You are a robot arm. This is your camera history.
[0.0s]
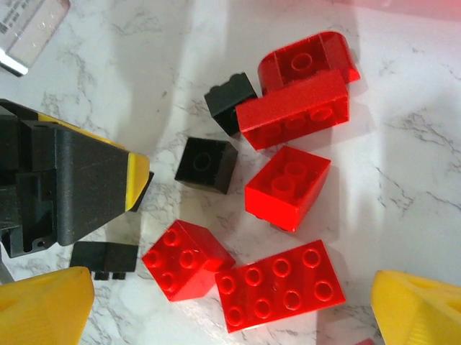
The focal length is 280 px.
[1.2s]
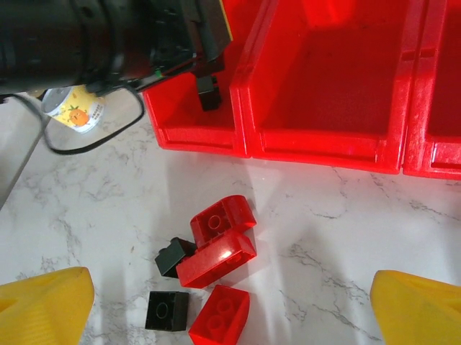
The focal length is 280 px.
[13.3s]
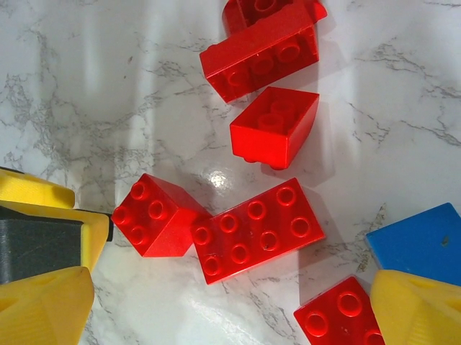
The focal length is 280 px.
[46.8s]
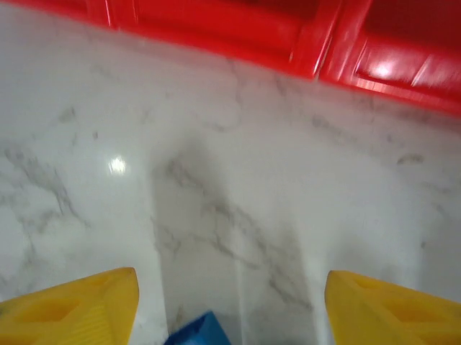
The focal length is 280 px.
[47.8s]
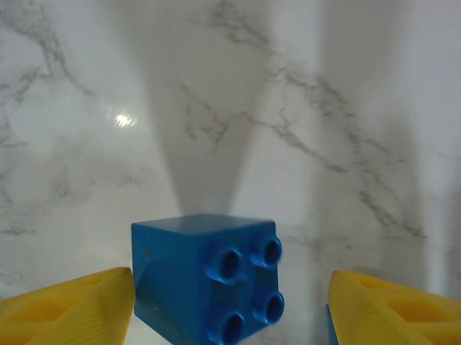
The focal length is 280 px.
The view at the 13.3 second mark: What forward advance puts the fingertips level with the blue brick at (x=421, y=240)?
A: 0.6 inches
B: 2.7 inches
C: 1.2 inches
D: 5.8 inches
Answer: A
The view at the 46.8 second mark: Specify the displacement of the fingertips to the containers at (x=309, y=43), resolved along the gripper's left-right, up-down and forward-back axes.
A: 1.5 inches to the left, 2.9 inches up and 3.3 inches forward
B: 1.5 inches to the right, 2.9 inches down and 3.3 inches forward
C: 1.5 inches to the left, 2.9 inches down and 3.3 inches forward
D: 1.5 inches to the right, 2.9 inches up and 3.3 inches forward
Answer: D
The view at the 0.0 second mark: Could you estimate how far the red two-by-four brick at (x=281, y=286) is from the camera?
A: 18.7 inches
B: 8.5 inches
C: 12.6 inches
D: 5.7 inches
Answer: D
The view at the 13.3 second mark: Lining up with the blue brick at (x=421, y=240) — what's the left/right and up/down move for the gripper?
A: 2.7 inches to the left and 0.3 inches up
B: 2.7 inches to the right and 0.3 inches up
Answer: B
